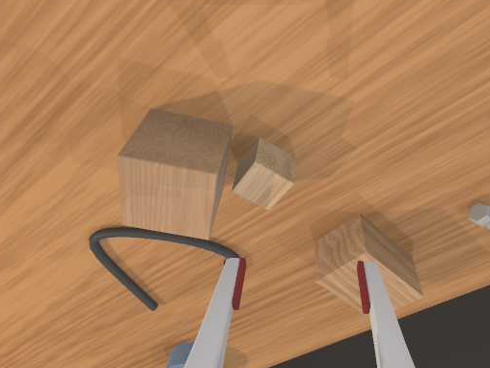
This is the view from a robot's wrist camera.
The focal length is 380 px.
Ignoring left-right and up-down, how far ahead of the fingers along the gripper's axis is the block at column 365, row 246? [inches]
2.0 in

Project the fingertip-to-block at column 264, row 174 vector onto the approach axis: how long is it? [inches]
2.1 in

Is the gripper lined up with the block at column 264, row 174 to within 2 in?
Yes

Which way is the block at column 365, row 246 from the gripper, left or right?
Right

